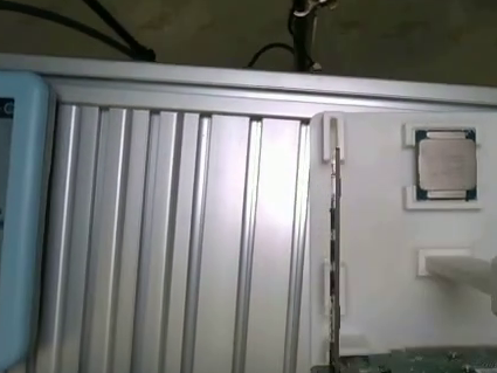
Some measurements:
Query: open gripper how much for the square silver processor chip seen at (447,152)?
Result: approximately 4.3 cm
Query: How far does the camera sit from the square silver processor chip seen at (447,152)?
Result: approximately 33.7 cm
